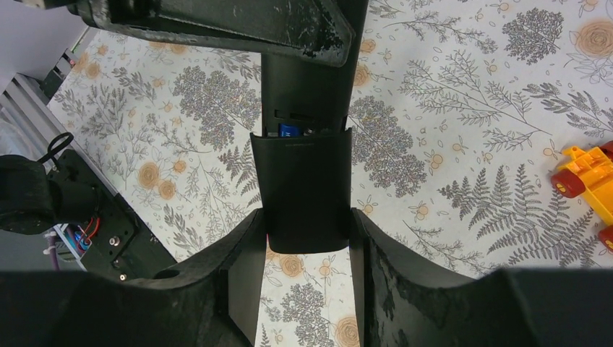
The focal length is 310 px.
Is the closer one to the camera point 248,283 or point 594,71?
point 248,283

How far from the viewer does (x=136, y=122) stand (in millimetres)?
481

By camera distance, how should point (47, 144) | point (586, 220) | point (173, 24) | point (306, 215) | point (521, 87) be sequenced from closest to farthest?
point (173, 24)
point (306, 215)
point (586, 220)
point (521, 87)
point (47, 144)

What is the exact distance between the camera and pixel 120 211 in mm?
462

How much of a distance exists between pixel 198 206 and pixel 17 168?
0.211 meters

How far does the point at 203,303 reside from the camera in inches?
2.48

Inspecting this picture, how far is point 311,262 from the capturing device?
0.382 metres

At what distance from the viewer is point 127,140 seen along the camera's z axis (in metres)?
0.483

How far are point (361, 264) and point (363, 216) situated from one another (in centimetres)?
2.1

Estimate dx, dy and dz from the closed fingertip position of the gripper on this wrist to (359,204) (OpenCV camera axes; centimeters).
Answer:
(6.1, 1.5, 22.4)

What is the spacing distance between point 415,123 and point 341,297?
222 mm

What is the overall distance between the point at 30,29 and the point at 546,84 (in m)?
0.787

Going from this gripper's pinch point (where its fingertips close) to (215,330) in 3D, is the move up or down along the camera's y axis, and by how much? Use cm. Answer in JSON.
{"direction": "down", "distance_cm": 1.7}

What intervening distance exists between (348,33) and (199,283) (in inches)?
3.59

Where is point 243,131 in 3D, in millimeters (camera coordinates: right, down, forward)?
(-89, -62, 427)

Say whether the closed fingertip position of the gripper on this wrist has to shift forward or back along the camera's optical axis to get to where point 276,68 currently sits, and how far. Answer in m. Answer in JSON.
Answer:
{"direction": "back", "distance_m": 0.023}

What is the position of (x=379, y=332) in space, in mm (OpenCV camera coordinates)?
(19, 43, 85)

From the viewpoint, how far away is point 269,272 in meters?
0.396

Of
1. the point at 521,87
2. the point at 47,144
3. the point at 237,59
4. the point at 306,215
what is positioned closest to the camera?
the point at 306,215

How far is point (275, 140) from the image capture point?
0.124 metres

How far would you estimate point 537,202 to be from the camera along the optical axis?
1.057 feet

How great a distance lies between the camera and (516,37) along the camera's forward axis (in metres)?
0.343

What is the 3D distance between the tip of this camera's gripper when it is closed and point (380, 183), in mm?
236

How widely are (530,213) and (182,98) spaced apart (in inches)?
18.37

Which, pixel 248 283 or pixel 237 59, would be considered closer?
pixel 248 283

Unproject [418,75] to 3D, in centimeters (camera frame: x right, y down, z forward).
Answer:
(12.9, -12.0, 36.9)

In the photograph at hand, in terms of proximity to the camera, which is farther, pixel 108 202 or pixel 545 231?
pixel 108 202
